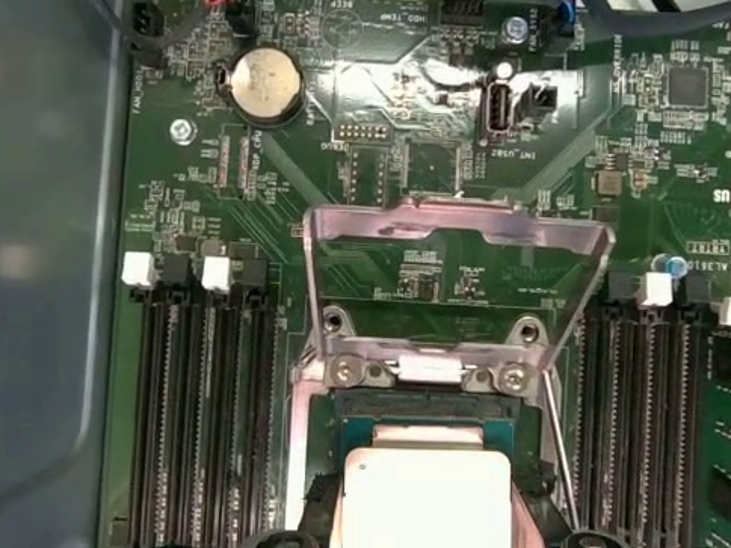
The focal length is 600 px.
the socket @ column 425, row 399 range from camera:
0.162 meters
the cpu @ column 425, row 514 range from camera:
0.151 meters
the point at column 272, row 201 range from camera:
0.173 meters
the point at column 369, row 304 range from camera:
0.172 meters
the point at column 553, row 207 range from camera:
0.171 meters
